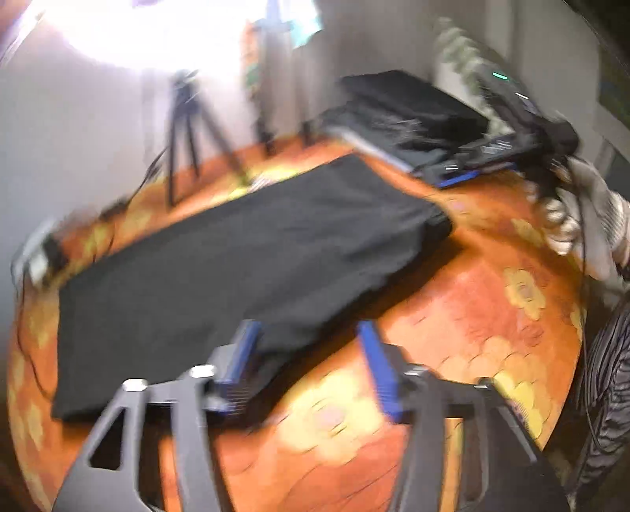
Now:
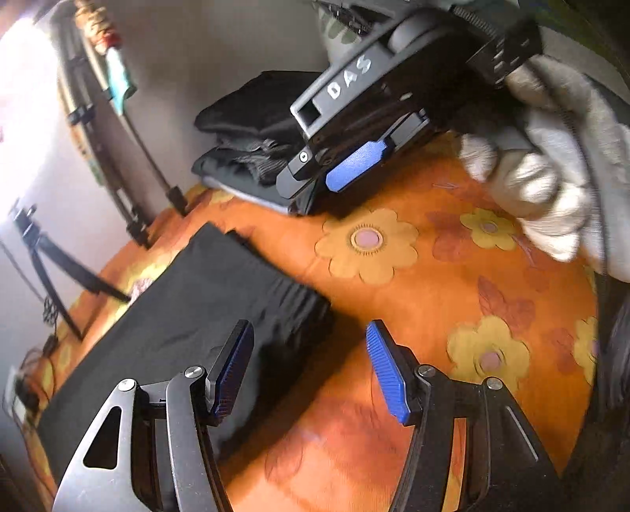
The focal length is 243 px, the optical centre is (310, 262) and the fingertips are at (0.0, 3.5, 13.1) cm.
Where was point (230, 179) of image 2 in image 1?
[367, 134]
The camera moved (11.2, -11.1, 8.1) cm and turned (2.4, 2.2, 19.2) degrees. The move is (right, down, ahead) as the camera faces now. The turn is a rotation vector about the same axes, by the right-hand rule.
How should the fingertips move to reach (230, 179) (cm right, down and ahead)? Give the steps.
Match in image 1: (367, 134)
Lens distortion: too large to triangulate
Depth ≈ 29.3 cm
Right of the camera ≈ -10.5 cm
Down from the camera ≈ -10.9 cm
From the fingertips = (right, down, depth) − fingertips = (-10.5, -10.9, 29.3) − (0.0, 3.5, 13.1) = (-10.5, -14.4, 16.2) cm
Between the fingers? no
